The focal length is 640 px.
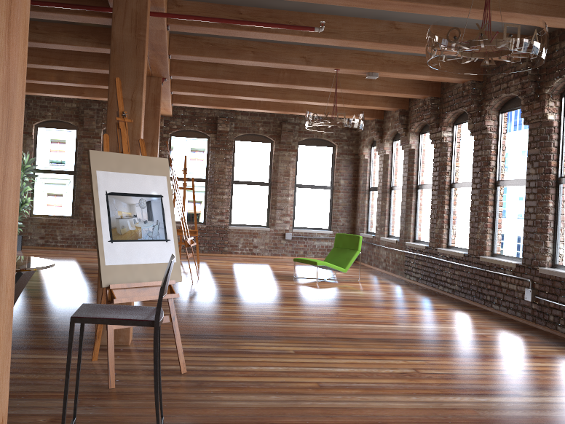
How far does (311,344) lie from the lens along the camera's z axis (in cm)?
590

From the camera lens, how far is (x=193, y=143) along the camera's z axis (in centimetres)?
1480

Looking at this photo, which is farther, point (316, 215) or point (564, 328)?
point (316, 215)

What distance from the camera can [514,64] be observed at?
4.74m

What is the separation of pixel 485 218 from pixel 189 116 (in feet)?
25.5

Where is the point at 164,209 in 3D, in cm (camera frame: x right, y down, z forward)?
(-88, -2, 483)

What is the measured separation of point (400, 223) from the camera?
12674 millimetres

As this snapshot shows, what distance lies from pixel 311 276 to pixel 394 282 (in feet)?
4.77

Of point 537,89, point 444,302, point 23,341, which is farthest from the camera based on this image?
point 444,302

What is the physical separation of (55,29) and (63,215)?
23.0ft

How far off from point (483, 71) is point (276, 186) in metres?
10.3

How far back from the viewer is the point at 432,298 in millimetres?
9482

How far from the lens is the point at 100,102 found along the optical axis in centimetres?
1423

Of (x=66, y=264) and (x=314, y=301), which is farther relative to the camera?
(x=66, y=264)

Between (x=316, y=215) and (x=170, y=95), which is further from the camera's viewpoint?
(x=316, y=215)

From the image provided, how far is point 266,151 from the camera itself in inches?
594

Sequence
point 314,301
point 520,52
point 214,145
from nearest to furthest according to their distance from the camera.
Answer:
point 520,52 < point 314,301 < point 214,145

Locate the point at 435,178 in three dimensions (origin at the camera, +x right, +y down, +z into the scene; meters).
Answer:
(2.51, -0.55, 10.62)

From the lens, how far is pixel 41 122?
1421 cm

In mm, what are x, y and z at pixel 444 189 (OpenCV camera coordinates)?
(2607, -359, 10407)

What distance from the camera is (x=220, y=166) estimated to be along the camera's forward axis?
580 inches

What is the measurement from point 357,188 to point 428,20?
820 centimetres

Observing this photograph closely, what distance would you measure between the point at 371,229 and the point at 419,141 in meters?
3.20
